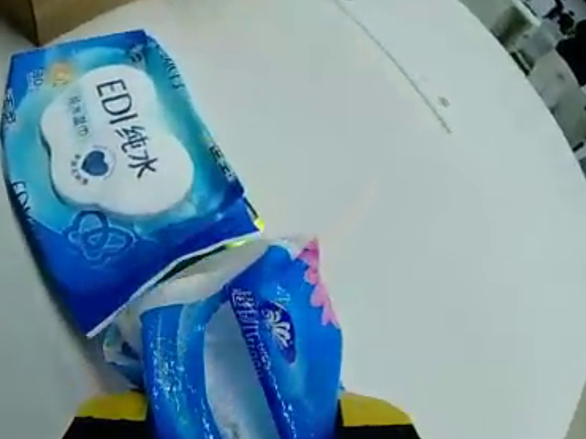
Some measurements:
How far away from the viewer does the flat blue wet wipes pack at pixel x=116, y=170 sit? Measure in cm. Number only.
14.8

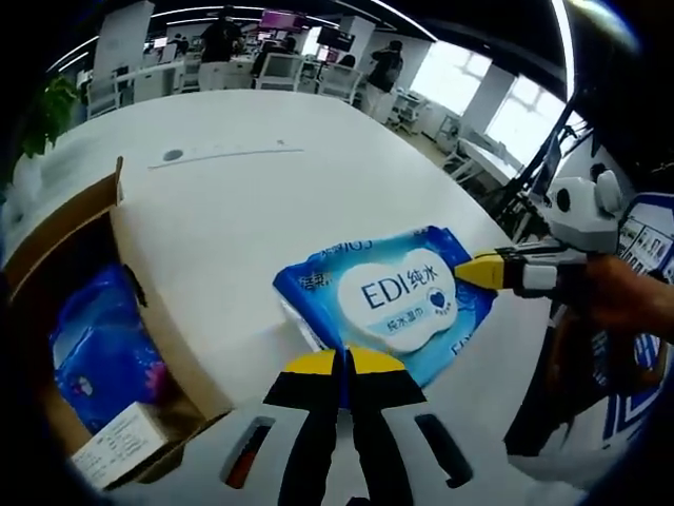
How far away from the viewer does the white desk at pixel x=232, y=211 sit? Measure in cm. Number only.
24.2

